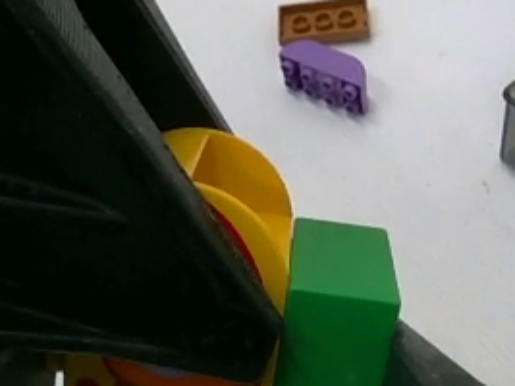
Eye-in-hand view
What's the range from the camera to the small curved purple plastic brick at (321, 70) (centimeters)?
~48.7 cm
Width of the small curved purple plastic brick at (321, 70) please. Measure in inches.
~1.3 in
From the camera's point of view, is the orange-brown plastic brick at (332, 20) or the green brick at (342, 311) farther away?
the orange-brown plastic brick
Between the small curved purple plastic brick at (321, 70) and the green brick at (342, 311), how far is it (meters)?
~0.381 m
